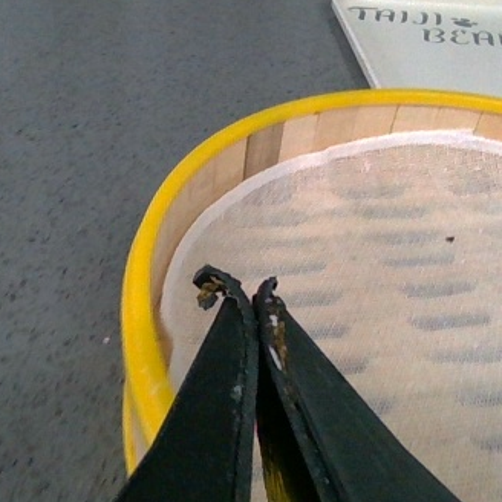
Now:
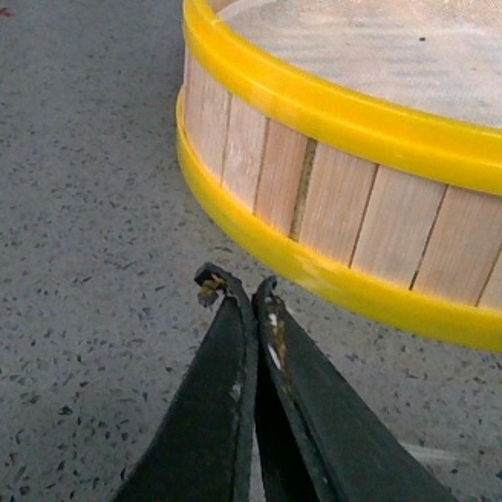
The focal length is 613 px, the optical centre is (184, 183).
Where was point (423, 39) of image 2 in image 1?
[450, 238]
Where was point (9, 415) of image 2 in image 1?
out of view
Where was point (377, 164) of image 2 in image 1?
out of view
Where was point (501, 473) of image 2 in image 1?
out of view
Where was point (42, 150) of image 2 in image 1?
out of view
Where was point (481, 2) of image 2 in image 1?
out of view
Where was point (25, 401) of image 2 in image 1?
out of view
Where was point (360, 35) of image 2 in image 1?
[370, 235]
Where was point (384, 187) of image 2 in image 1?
out of view
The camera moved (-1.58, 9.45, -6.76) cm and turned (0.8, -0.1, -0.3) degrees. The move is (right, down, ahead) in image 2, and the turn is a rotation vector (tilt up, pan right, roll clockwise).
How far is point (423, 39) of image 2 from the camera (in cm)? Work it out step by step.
In image 1: (450, 238)
Lens distortion: small
Without the rotation = (450, 238) rotated by (-0.8, 0.1, 0.3) degrees = (451, 248)
Parallax in y = 248 - 39 = 209 px
Pixels from centre = 248 - 183 = 65 px
Depth = (focal length * move down - pixels from centre * move ahead) / parallax = (613 * 9.45 - 65 * (-6.76)) / 209 = (5792.85 - (-439.4)) / 209 = 6232.25 / 209 = 29.8 cm
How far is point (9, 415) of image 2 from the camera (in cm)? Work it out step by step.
In image 1: out of view, so can't triangulate
Estimated depth ~ 14.8 cm
